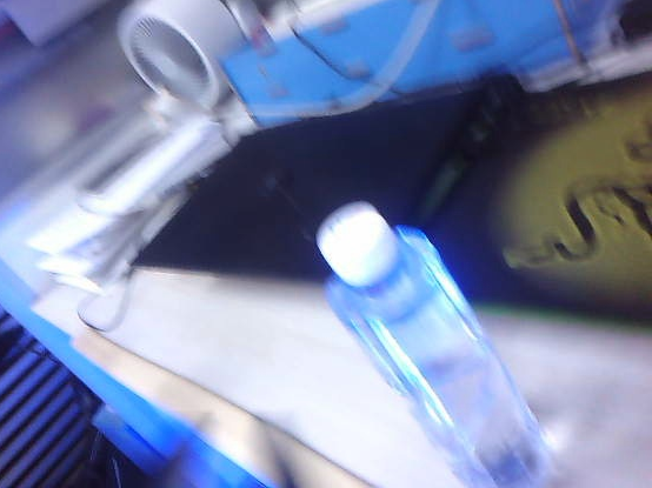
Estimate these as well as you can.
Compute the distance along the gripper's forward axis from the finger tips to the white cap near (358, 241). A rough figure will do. 0.13m
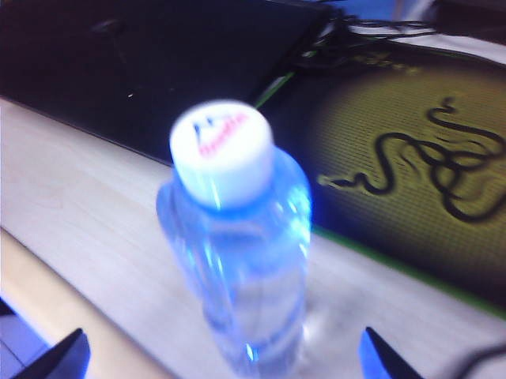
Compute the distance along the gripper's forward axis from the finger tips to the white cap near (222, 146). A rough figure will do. 0.03m
